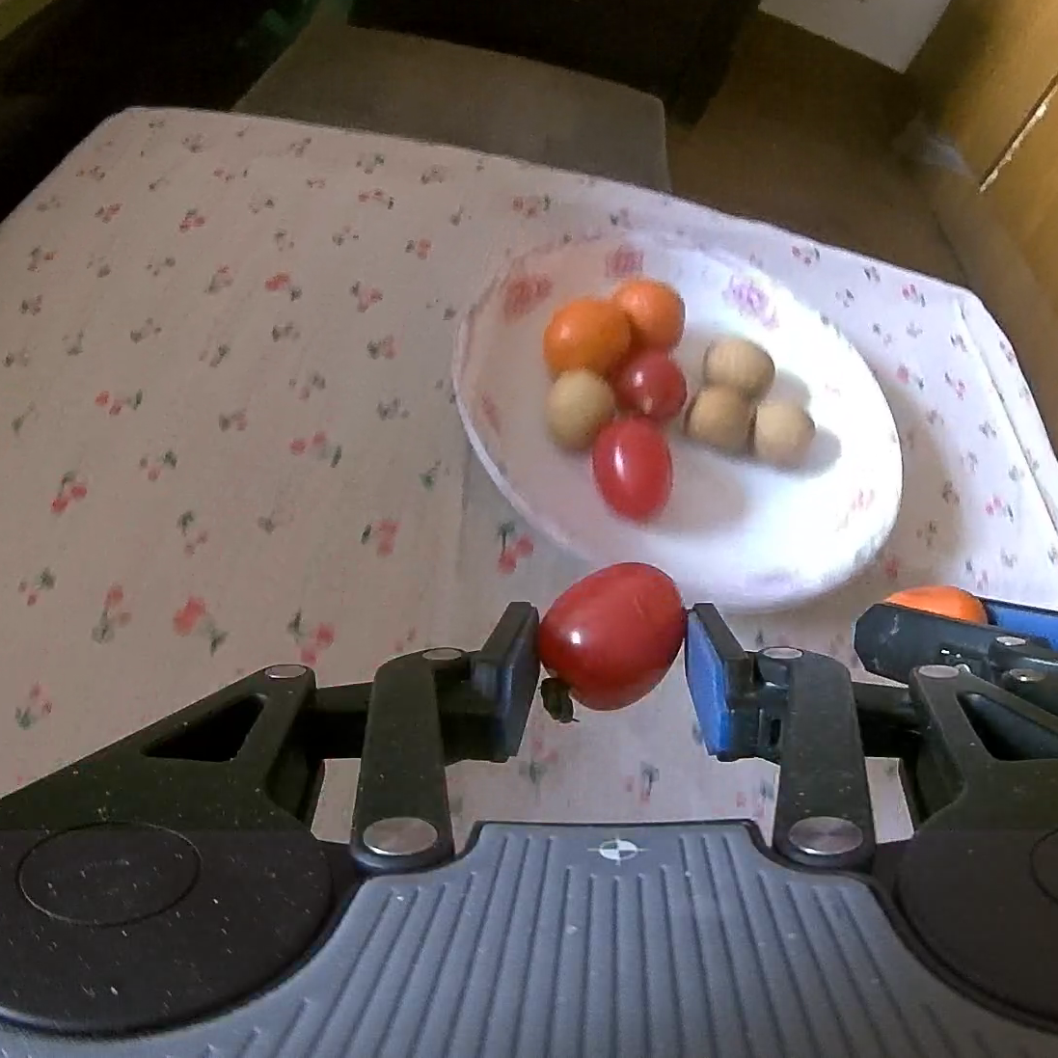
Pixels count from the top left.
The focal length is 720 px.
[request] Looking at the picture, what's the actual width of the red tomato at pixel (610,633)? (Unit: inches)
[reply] 1.3 inches.
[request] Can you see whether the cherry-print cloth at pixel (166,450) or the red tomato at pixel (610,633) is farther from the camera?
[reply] The cherry-print cloth.
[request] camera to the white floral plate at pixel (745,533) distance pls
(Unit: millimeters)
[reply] 278 millimeters.
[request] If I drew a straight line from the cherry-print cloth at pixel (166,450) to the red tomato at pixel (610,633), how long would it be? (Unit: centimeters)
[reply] 18.1 centimeters.
